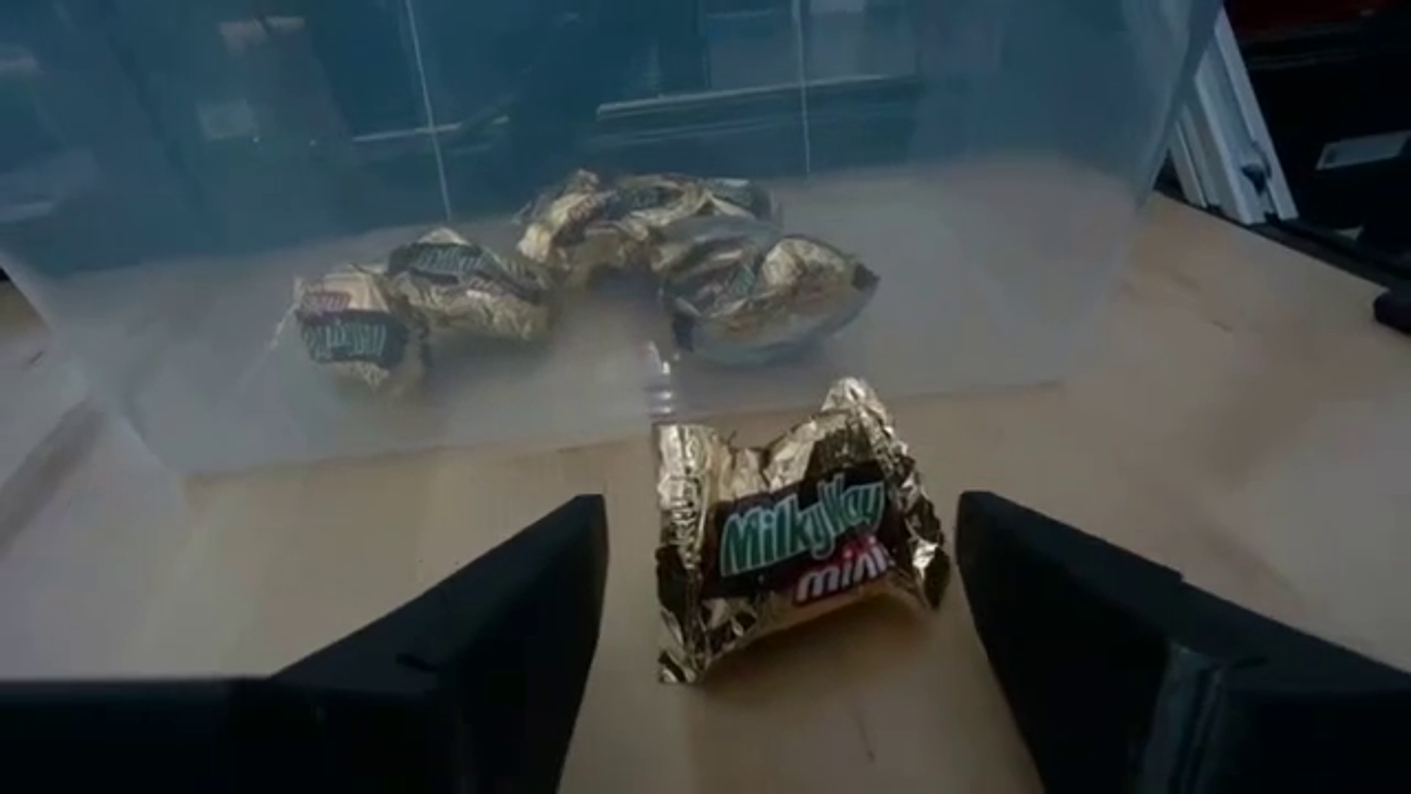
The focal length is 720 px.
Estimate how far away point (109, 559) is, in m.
0.134
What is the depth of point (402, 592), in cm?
12.2
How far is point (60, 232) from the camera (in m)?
0.126
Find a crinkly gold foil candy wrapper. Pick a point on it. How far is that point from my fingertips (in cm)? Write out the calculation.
Where the fingertips would meet: at (776, 528), depth ≈ 11.0 cm
Crinkly gold foil candy wrapper: at (801, 526), depth ≈ 10.1 cm
Forward = object depth - fingertip depth = 10.1 - 11.0 = -0.9 cm
Right of the fingertips ≈ 0.3 cm
Down from the fingertips ≈ -0.2 cm
Total distance = sqrt(forward^2 + right^2 + down^2) = sqrt((-0.9)^2 + 0.3^2 + (-0.2)^2) = 1.0 cm
